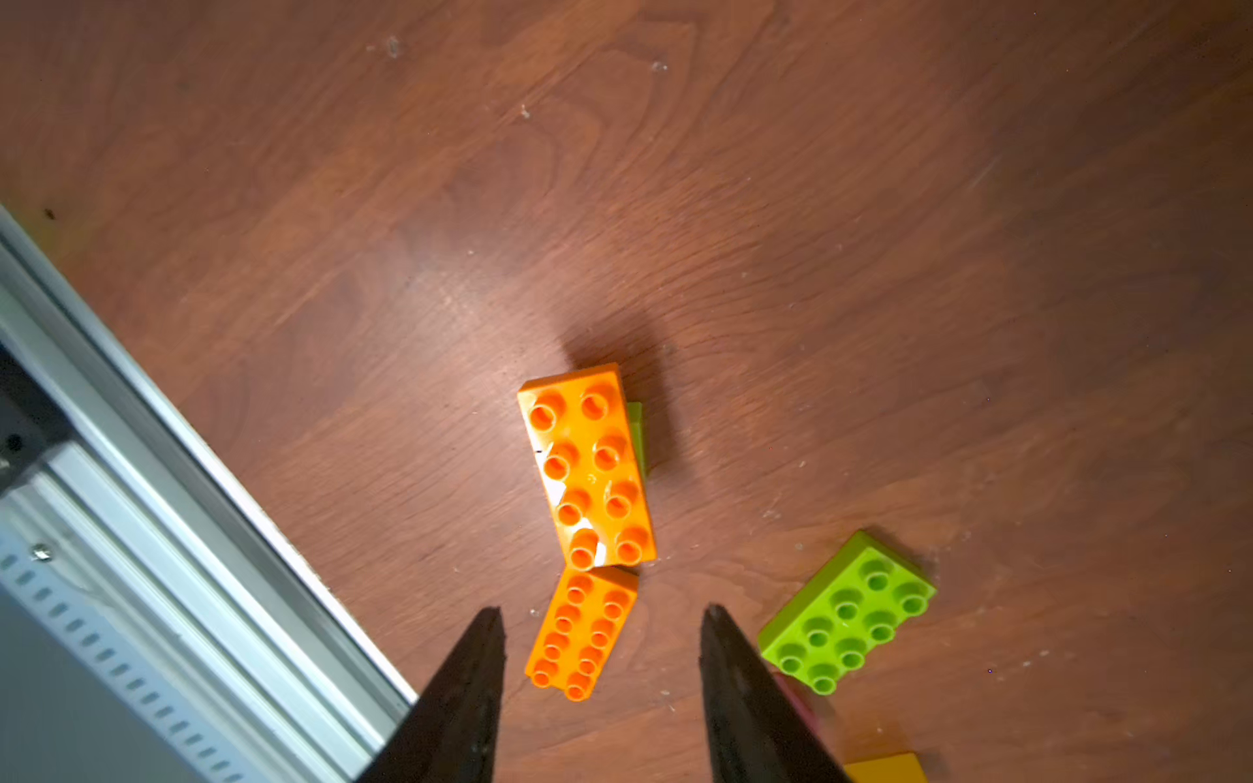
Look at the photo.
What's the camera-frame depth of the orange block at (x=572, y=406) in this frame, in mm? 139 millimetres
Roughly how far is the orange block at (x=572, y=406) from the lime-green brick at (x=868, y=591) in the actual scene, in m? 0.129 metres
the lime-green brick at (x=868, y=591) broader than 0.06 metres No
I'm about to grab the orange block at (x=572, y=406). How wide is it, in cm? 3.2 centimetres
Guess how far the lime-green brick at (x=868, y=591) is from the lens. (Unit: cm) 16.3 centimetres
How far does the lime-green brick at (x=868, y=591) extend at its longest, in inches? 2.4 inches
